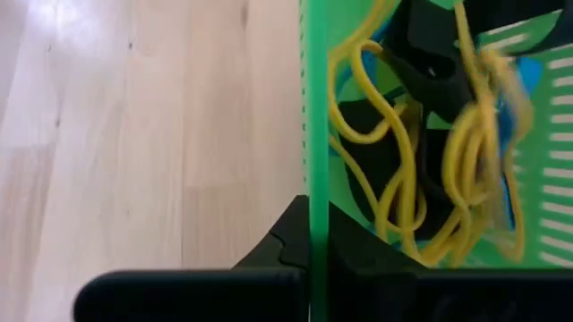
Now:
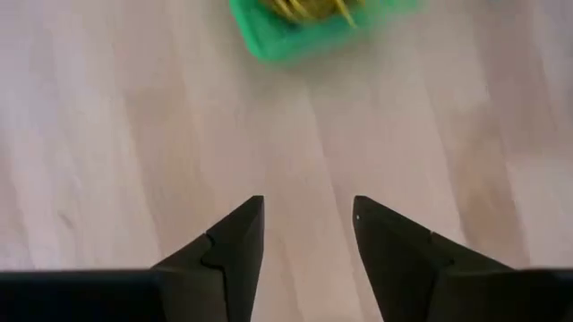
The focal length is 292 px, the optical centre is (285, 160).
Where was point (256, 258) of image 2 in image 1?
on the gripper
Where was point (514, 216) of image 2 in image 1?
out of view
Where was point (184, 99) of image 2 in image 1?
[250, 195]
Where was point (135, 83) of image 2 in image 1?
[195, 168]
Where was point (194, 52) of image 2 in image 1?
[271, 136]
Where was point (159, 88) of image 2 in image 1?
[222, 176]
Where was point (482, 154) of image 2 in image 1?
out of view
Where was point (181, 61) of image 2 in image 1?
[253, 146]
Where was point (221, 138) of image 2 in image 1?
hidden
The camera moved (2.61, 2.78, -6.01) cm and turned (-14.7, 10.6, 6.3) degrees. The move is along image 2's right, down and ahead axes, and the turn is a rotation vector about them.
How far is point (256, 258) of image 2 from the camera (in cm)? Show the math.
In image 1: it moves with the camera, so can't triangulate
Depth: about 8.7 cm
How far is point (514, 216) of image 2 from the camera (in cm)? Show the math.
In image 1: out of view, so can't triangulate
Depth: about 22.9 cm
